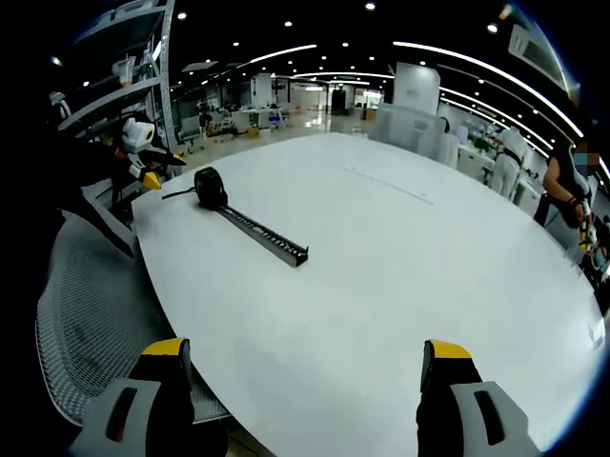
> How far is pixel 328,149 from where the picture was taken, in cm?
72.4 centimetres
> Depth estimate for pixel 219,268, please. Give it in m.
0.276 metres
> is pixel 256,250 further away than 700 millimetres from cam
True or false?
False
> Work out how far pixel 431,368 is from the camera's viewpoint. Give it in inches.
2.7 inches
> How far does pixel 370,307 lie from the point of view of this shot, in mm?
235 millimetres
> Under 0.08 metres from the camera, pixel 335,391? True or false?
False
